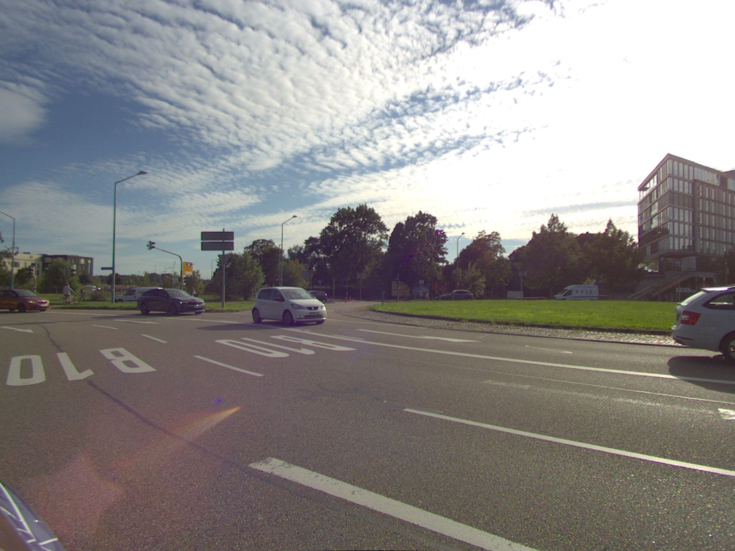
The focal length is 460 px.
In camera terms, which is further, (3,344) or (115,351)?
(3,344)

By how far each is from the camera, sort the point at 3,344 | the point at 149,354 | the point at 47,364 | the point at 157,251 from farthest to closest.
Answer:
the point at 157,251 → the point at 3,344 → the point at 149,354 → the point at 47,364

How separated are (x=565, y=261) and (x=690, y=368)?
6238 cm

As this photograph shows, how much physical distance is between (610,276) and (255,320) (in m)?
60.9

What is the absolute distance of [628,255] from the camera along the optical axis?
2593 inches

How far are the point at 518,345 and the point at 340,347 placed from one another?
14.5ft

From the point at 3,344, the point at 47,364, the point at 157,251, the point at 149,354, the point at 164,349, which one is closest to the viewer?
the point at 47,364

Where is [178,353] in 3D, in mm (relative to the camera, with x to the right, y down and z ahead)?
(-4363, 1739, 10629)

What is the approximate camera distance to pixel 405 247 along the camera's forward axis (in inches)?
3110

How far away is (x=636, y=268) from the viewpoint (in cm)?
6628

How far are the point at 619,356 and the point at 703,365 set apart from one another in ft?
4.95

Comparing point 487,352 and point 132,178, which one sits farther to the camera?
point 132,178

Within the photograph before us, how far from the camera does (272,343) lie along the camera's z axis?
40.1 feet

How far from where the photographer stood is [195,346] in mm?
11622

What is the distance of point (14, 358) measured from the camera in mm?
10019

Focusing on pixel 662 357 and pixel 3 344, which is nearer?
pixel 662 357

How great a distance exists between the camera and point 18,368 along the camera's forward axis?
8746mm

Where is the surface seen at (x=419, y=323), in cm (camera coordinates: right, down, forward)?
(198, 180, 1735)

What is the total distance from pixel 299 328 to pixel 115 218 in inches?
1059

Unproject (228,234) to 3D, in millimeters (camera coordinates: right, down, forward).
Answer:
(-8780, -2540, 29225)

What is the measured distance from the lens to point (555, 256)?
216ft

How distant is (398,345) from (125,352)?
6.41 m

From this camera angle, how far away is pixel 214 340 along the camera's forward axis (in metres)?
13.3
